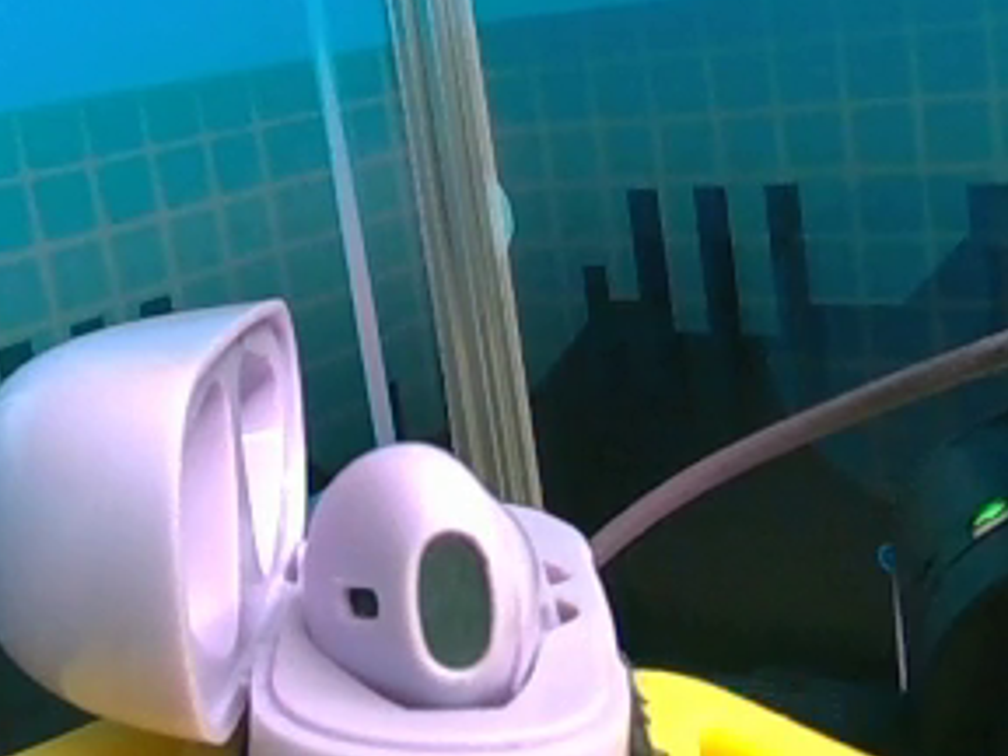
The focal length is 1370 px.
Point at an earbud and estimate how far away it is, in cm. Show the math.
Position in the image: (425, 579)
Endpoints: (423, 446), (423, 705)
Size in the image = 705 − 446 = 259 px
Real size ≈ 1.3 cm
Distance = focal length × real size ÷ size in the image = 1370 × 1.3 ÷ 259 = 6.9 cm
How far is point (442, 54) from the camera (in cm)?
82.0
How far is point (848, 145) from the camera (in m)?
0.699
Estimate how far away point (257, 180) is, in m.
0.751
